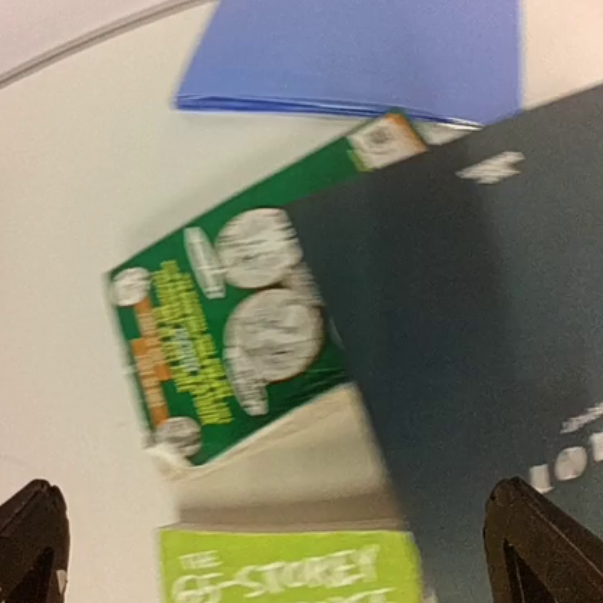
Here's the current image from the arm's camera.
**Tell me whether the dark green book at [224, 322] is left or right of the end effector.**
left

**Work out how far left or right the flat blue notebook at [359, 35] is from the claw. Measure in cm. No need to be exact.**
right by 5

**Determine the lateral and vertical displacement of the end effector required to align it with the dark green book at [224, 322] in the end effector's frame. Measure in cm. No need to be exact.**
left by 3 and down by 5

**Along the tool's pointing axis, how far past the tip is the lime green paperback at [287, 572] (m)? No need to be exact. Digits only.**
0.05

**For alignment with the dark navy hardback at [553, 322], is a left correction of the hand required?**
no

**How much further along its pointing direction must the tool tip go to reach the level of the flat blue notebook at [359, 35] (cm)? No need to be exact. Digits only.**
29

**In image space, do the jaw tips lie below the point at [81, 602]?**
no

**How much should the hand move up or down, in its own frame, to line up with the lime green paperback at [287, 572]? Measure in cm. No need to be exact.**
down by 13

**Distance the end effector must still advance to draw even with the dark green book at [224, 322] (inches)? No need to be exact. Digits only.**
6

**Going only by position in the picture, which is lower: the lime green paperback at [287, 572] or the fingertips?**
the lime green paperback at [287, 572]

